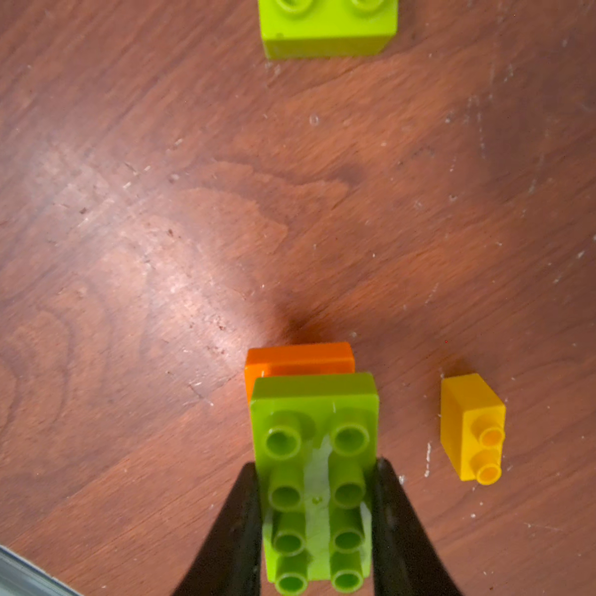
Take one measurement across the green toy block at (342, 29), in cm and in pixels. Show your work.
True size ≈ 3.2 cm
Endpoints: (260, 29), (396, 29)
Size in pixels = 396 − 260 = 136 px
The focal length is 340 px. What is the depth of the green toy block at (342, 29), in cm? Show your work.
Distance = focal length × true size / size in pixels = 340 × 3.2 / 136 = 8.0 cm
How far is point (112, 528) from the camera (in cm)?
14.9
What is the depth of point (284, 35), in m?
0.079
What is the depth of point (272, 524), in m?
0.089
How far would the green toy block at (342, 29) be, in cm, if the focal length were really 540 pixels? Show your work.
Distance = focal length × true size / size in pixels = 540 × 3.2 / 136 = 12.7 cm
